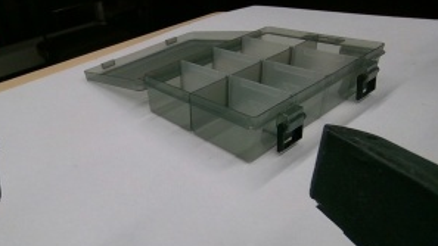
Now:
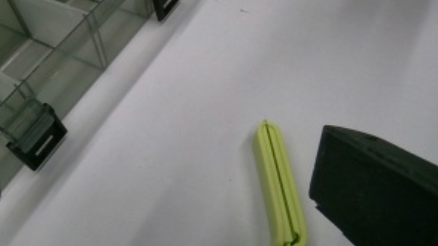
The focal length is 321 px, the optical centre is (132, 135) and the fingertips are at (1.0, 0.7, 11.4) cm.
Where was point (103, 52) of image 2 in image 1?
[323, 105]
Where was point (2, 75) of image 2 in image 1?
[279, 90]
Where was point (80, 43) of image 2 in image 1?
[319, 90]
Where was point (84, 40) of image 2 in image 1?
[321, 89]
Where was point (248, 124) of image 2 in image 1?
out of view
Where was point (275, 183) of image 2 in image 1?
out of view
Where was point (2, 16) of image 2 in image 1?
[253, 77]
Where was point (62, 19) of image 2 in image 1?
[301, 81]
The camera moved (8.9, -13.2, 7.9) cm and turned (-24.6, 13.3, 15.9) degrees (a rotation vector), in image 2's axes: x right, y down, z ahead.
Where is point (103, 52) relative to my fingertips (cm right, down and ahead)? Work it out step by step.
In image 1: (323, 105)
Lens distortion: small
Without the rotation = (323, 105) rotated by (24.6, -13.3, -15.9) degrees = (220, -85)
Shift in y = -85 - 52 = -137 px
Pixels from centre = -85 - 135 = -220 px
Depth = (focal length * move down - pixels from centre * move ahead) / shift = (321 * (-13.2) - (-220) * 7.9) / (-137) = (-4237.2 - (-1738)) / (-137) = -2499.2 / (-137) = 18.2 cm
Right of the camera = (x - centre x) * depth / focal length = (103 - 132) * 18.2 / 321 = -1.6 cm
Down from the camera = (y - centre y) * depth / focal length = (52 - 135) * 18.2 / 321 = -4.7 cm
From the fingertips = (right, down, depth) - fingertips = (-1.6, -4.7, 18.2) - (1.0, 0.7, 11.4) = (-2.6, -5.4, 6.8) cm
Between the fingers? no
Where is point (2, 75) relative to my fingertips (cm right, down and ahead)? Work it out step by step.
In image 1: (279, 90)
Lens distortion: small
Without the rotation = (279, 90) rotated by (24.6, -13.3, -15.9) degrees = (175, -94)
Shift in x = 175 - 2 = 173 px
Pixels from centre = 175 - 132 = 43 px
Depth = (focal length * move right - pixels from centre * move ahead) / shift = (321 * 8.9 - 43 * 7.9) / 173 = (2856.9 - 339.7) / 173 = 2517.2 / 173 = 14.6 cm
Right of the camera = (x - centre x) * depth / focal length = (2 - 132) * 14.6 / 321 = -5.9 cm
Down from the camera = (y - centre y) * depth / focal length = (75 - 135) * 14.6 / 321 = -2.7 cm
From the fingertips = (right, down, depth) - fingertips = (-5.9, -2.7, 14.6) - (1.0, 0.7, 11.4) = (-6.9, -3.4, 3.2) cm
Between the fingers? no
